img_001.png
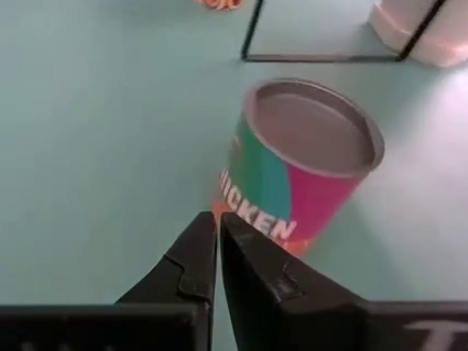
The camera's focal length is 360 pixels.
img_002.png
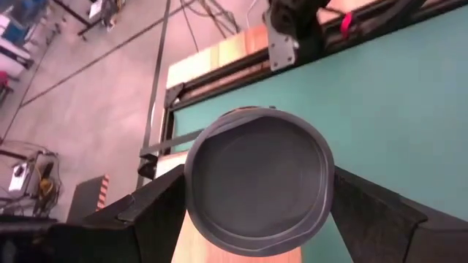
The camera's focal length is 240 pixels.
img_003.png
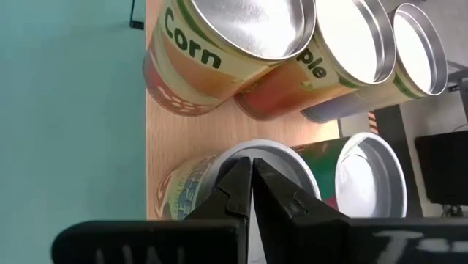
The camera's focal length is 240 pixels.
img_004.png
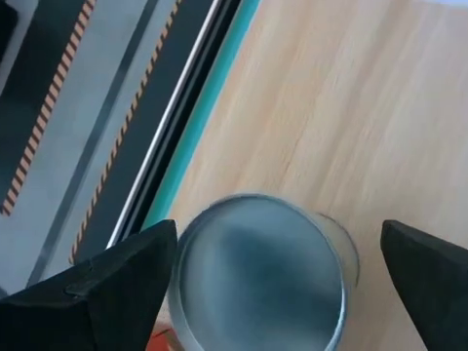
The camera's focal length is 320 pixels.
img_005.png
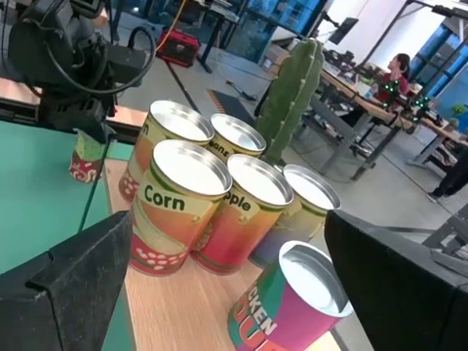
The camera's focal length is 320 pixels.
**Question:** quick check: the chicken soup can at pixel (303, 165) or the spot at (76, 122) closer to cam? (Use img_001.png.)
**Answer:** the chicken soup can at pixel (303, 165)

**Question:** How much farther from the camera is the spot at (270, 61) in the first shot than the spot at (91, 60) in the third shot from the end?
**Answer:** 0.074 m

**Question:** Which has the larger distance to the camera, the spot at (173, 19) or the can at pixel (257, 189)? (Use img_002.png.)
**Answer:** the spot at (173, 19)

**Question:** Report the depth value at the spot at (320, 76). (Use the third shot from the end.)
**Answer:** 0.129 m

